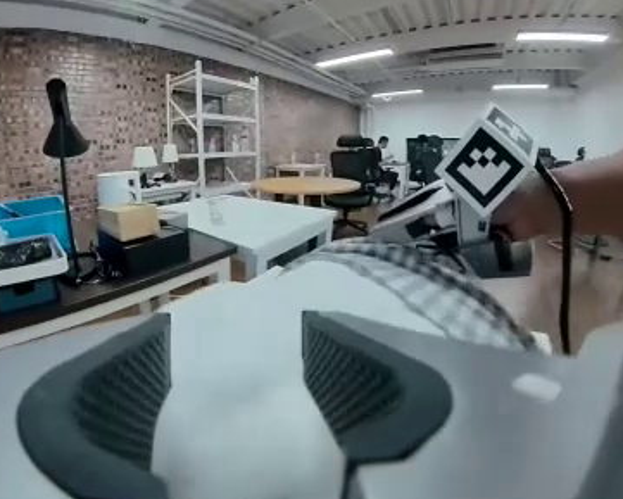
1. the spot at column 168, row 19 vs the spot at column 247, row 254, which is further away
the spot at column 168, row 19
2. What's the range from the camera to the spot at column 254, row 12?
2.55 m
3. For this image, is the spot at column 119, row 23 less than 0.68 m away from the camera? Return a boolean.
false
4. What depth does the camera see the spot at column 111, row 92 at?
1.79 m
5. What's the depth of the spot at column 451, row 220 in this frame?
0.27 m
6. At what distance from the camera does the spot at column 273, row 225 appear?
1.05 m
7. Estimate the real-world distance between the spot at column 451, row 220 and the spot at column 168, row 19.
3.15 m
